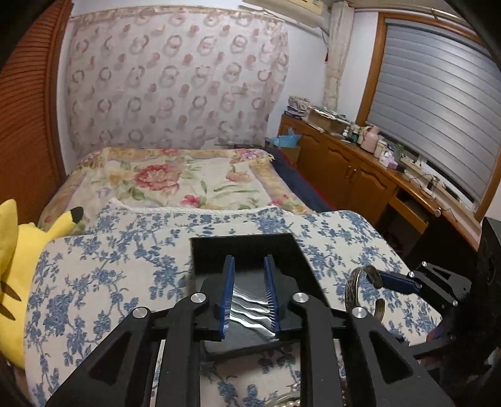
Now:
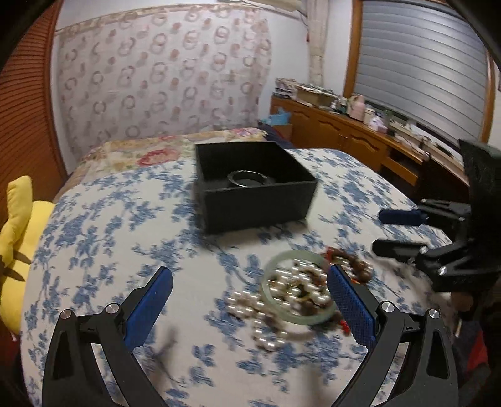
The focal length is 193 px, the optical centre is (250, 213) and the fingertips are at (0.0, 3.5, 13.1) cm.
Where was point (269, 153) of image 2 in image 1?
[277, 249]
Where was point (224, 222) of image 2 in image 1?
[225, 352]
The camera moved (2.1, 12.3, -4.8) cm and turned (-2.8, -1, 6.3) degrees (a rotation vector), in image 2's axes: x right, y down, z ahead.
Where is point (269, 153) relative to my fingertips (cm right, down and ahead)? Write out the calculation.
Same point in image 1: (277, 249)
Lens distortion: small
Corrected for the turn = (277, 249) rotated by (2.8, 1, -6.3) degrees = (283, 236)
Shift in y = 236 − 153 = 83 px
Pixels from centre = 236 − 213 = 23 px
Depth = (focal length × move down − pixels from centre × move ahead) / shift = (193 × 12.3 − 23 × (-4.8)) / 83 = (2373.9 − (-110.4)) / 83 = 2484.3 / 83 = 29.9 cm
Right of the camera ≈ 3.0 cm
Down from the camera ≈ -9.5 cm
From the fingertips = (right, down, depth) − fingertips = (3.0, -9.5, 29.9) − (0.0, 3.5, 13.1) = (3.0, -13.0, 16.8) cm
Would the fingertips close on that exact spot? no
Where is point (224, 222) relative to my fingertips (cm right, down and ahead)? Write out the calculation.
Same point in image 1: (225, 352)
Lens distortion: too large to triangulate
Estimated depth ≈ 20.1 cm
Right of the camera = (x − centre x) × depth / focal length = (224 − 250) × 20.1 / 193 = -2.7 cm
Down from the camera = (y − centre y) × depth / focal length = (222 − 213) × 20.1 / 193 = 0.9 cm
From the fingertips = (right, down, depth) − fingertips = (-2.7, 0.9, 20.1) − (0.0, 3.5, 13.1) = (-2.7, -2.6, 7.0) cm
Would the fingertips close on that exact spot? no
